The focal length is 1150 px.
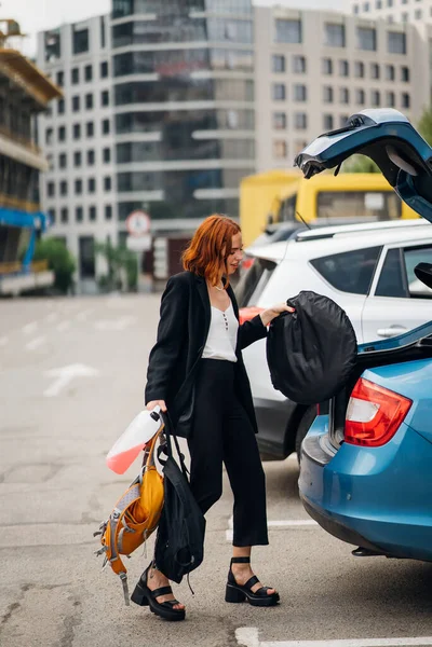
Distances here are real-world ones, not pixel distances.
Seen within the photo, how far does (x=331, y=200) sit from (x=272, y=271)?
15144mm

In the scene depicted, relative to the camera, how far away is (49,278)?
7569 centimetres

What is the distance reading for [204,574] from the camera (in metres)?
5.59

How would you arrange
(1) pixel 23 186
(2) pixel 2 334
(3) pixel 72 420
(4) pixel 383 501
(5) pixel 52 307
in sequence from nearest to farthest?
1. (4) pixel 383 501
2. (3) pixel 72 420
3. (2) pixel 2 334
4. (5) pixel 52 307
5. (1) pixel 23 186

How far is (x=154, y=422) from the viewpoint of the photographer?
15.4 ft

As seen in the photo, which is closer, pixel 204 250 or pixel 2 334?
pixel 204 250

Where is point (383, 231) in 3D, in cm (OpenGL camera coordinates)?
(108, 59, -738)

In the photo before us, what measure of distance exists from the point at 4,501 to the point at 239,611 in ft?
10.0

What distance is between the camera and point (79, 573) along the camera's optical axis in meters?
5.68

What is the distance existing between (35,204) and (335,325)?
243ft

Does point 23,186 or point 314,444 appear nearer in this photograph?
point 314,444

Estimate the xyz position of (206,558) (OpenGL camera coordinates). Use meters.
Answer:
(-0.05, -1.22, -5.95)

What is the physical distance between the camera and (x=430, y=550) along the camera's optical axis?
4406mm

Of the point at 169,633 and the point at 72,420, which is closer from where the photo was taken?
the point at 169,633

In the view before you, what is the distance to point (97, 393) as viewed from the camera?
46.7 feet

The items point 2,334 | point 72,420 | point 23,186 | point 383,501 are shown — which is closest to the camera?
point 383,501

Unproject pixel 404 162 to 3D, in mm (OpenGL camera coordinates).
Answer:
(773, 662, -4719)

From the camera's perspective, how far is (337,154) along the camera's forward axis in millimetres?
4488

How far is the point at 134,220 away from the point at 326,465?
113 feet

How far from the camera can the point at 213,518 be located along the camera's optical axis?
694 cm

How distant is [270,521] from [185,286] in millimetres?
2301

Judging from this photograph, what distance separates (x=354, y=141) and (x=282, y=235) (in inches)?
458

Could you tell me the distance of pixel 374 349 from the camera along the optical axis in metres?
4.83
